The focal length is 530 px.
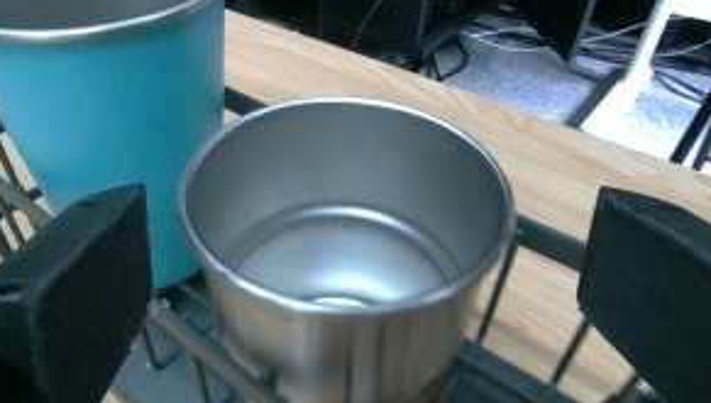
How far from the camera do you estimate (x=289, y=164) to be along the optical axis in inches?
6.63

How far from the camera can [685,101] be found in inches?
63.91

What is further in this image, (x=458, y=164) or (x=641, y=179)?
(x=641, y=179)

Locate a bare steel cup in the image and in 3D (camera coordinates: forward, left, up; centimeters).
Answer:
(350, 265), at (17.9, 0.2, -2.1)

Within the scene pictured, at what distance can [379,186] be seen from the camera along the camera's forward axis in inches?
6.85

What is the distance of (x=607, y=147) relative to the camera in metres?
0.376

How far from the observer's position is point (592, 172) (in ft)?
1.163

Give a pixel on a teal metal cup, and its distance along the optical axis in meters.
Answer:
(89,81), 0.129 meters

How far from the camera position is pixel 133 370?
0.208 meters

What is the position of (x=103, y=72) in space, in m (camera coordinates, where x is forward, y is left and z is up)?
(0.128, 0.064, 0.033)

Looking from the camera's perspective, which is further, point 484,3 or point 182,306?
point 484,3

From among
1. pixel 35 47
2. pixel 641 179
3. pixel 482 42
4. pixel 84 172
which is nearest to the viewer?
pixel 35 47

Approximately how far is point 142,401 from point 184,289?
0.045 metres

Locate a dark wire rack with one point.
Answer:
(531, 235)

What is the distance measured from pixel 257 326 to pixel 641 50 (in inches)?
69.91

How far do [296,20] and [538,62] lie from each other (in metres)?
0.825

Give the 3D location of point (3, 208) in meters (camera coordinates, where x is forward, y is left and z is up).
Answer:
(0.200, 0.140, -0.003)

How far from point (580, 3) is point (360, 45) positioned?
0.615 meters

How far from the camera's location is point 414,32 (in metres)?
1.545

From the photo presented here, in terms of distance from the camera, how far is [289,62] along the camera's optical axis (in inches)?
17.78
